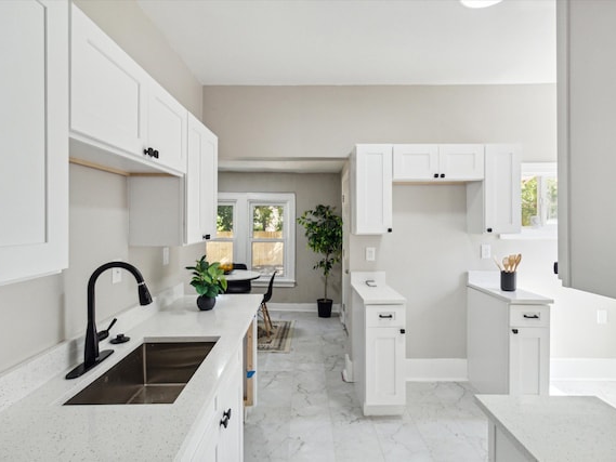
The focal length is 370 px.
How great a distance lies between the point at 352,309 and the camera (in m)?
3.40

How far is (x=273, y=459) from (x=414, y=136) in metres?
2.84

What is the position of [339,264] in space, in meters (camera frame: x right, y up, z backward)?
(0.53, -0.56, -6.29)

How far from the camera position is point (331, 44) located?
106 inches

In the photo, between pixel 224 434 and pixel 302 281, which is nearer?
pixel 224 434

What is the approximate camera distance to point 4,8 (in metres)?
0.77

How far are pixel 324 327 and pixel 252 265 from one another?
1862 millimetres

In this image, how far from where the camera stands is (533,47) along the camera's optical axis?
2.79 m

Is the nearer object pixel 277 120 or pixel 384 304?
pixel 384 304

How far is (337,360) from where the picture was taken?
4041 millimetres

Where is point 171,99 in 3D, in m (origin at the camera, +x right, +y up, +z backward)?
(-0.70, 0.67, -1.88)

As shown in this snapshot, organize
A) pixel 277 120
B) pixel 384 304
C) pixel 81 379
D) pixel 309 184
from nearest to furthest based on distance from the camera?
1. pixel 81 379
2. pixel 384 304
3. pixel 277 120
4. pixel 309 184

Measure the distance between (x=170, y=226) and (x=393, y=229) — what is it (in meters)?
2.16

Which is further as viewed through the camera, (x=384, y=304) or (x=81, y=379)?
(x=384, y=304)

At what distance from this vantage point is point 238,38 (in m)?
2.60

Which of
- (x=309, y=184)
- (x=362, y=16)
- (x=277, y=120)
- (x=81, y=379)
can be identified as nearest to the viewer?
(x=81, y=379)

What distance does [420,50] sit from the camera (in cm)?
281

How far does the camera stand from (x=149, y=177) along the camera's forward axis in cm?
211

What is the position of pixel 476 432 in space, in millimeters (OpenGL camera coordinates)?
(1188, -1418, -2654)

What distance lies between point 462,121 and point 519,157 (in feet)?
1.92

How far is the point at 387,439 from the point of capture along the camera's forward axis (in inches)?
100

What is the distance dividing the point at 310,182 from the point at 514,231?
3.70 meters

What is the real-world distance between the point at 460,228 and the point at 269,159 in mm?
1926
